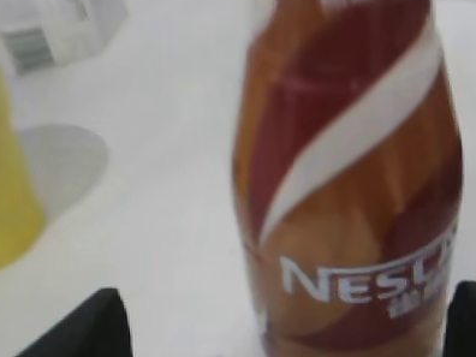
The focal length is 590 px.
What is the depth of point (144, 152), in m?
0.271
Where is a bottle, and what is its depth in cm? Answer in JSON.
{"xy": [351, 184], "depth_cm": 10.8}
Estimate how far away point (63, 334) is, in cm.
10.0
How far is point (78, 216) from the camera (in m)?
0.245
